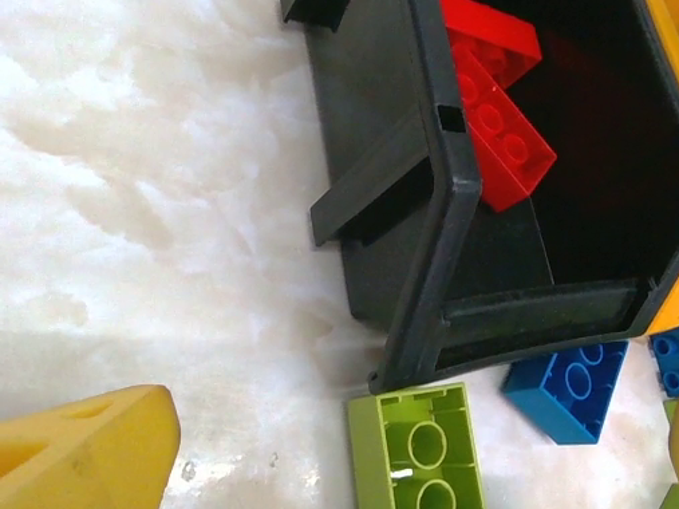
How far forward must the end effector still travel before its fingertips draw level with the blue brick near [560, 390]?
A) 0.077 m B) 0.127 m C) 0.208 m D) 0.342 m
A
sideways offset the blue brick near [560, 390] vs gripper
A) 0.050 m to the right B) 0.050 m to the left
A
State the distance between the gripper fingertips and the black bin near [397, 153].
A) 0.035 m B) 0.069 m
B
